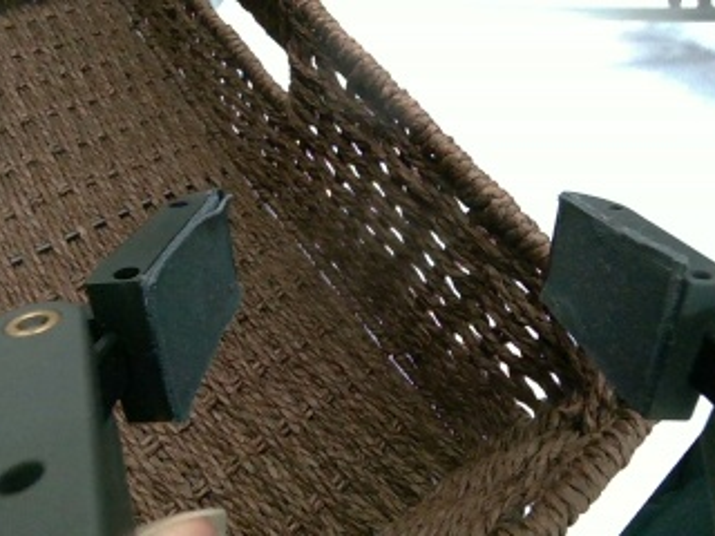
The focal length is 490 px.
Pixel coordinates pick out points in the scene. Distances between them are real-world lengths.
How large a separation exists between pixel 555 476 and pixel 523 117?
0.898ft

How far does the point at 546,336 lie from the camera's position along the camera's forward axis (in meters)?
0.131

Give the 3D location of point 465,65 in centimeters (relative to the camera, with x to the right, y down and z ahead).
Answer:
(7.6, -14.2, 33.9)

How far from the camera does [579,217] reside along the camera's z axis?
0.317 feet

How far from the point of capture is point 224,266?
4.11 inches

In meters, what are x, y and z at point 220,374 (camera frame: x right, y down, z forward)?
(-0.058, 0.045, 0.207)

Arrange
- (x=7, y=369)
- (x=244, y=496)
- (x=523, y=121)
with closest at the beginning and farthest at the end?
(x=7, y=369), (x=244, y=496), (x=523, y=121)

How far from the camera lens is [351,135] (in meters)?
0.165

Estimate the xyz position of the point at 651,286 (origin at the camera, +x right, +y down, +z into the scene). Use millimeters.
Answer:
(48, 3, 79)

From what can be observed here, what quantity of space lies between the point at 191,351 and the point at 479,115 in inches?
10.99

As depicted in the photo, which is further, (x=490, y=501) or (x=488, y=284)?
(x=488, y=284)

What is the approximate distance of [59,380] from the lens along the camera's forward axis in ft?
0.205

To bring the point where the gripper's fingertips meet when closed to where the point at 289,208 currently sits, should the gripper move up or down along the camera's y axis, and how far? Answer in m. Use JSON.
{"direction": "up", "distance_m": 0.025}

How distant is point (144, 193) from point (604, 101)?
0.313 metres

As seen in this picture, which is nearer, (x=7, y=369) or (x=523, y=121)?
(x=7, y=369)

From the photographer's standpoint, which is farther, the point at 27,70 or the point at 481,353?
the point at 27,70

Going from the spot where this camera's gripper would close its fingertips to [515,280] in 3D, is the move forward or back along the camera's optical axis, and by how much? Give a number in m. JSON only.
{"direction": "forward", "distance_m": 0.025}

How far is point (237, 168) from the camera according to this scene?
0.853ft

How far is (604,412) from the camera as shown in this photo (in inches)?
4.43

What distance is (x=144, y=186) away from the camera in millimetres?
246

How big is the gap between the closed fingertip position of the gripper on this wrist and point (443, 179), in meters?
0.040

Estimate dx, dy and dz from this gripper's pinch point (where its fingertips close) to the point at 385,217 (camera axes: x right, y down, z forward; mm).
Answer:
(4, -13, 65)

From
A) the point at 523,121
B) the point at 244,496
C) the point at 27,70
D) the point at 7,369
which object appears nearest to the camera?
the point at 7,369

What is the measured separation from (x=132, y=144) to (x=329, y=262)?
126 mm

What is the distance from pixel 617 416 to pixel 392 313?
0.353 ft

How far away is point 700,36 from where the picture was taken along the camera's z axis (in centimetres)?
40.8

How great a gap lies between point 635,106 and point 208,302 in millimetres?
366
